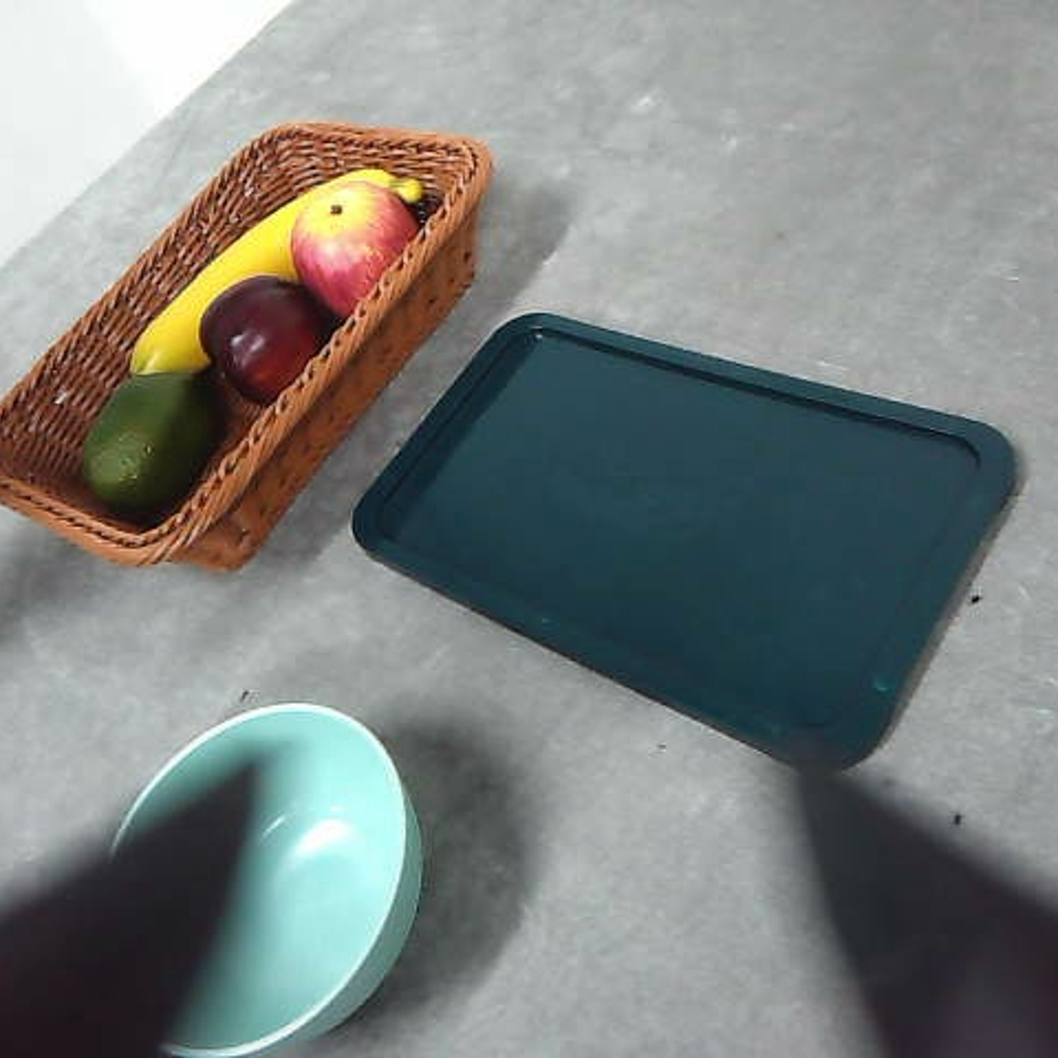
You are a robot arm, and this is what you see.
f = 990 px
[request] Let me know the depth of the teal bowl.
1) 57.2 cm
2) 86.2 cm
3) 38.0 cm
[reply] 3)
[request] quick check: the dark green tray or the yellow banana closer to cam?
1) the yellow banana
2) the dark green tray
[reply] 2)
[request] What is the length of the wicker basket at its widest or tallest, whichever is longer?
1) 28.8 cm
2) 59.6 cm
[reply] 1)
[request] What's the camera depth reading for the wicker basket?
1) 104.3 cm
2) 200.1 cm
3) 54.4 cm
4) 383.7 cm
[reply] 3)
